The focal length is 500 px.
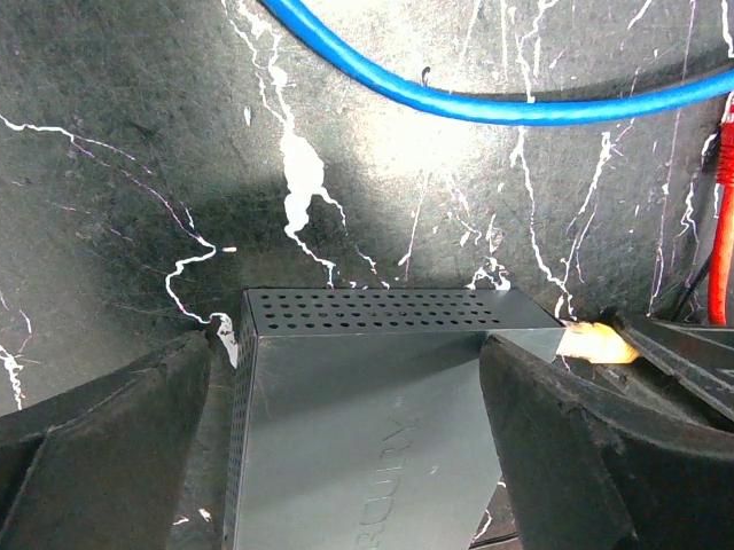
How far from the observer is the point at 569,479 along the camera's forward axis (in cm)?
8.9

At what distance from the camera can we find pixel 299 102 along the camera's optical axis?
0.407 feet

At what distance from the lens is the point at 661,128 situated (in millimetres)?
166

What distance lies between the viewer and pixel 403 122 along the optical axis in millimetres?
136

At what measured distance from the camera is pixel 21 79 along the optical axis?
10.3 cm

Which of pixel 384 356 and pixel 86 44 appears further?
pixel 384 356

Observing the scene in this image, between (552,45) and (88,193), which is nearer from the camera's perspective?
(88,193)

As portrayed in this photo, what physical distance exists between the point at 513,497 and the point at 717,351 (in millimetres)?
123

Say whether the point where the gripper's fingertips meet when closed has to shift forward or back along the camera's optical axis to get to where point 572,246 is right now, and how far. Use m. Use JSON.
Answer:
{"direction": "forward", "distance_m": 0.030}

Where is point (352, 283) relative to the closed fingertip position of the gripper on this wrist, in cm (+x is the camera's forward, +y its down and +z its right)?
(0.7, -1.6, 0.3)

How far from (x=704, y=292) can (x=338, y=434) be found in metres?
0.17

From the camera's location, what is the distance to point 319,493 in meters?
0.16

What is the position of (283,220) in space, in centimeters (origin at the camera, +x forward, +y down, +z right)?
(13.8, -1.5, -2.3)

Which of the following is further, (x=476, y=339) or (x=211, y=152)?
(x=476, y=339)

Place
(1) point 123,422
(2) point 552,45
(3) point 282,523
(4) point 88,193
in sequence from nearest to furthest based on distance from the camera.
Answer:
(1) point 123,422
(4) point 88,193
(2) point 552,45
(3) point 282,523

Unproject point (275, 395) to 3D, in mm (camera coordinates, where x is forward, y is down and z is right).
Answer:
(136, 33, -25)

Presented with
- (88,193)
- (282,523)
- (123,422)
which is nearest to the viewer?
(123,422)

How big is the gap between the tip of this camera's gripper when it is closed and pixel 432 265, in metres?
0.04

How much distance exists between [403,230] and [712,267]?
13.6 cm

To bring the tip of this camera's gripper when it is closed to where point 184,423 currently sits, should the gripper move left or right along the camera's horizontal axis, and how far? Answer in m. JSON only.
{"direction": "left", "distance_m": 0.040}

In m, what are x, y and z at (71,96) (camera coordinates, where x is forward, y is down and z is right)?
(0.107, -0.040, -0.066)

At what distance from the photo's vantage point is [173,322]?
0.14 m

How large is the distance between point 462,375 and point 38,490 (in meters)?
0.12

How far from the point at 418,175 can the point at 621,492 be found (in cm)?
9.7

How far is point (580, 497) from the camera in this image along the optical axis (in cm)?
8.5

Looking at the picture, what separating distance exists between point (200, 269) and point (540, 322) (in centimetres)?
10.6

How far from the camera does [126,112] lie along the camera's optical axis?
0.369ft
